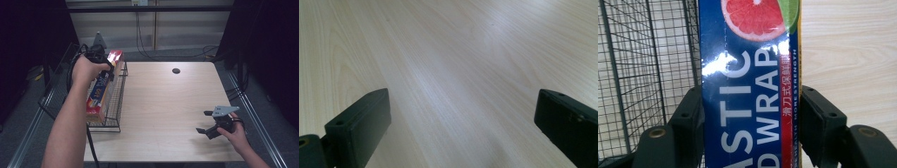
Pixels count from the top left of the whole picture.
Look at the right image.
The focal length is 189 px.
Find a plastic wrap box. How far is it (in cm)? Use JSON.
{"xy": [750, 70], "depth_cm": 8.2}
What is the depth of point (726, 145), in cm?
8.4
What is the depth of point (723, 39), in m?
0.082
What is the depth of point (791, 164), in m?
0.084
